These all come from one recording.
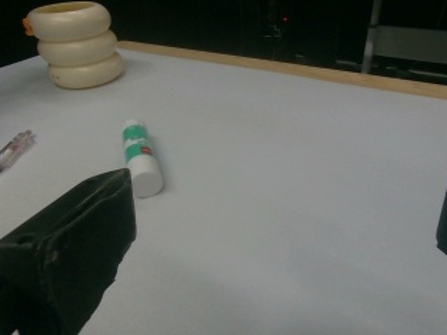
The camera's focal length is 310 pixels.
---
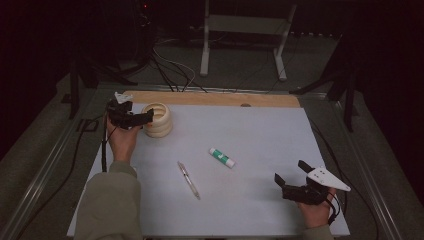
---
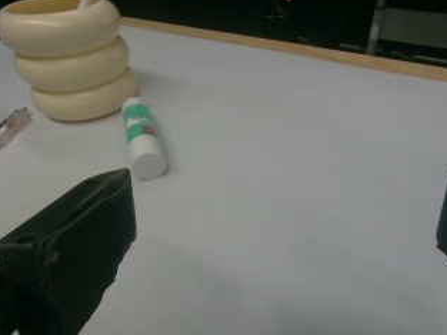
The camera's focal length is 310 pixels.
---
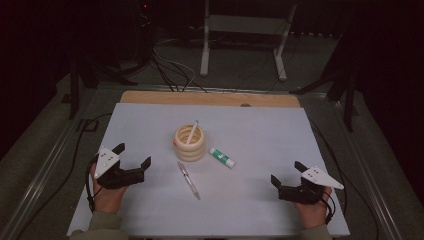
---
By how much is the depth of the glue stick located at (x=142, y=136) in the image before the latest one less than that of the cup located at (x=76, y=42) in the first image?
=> 15.8 centimeters
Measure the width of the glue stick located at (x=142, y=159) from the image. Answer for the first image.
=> 2.2 centimeters
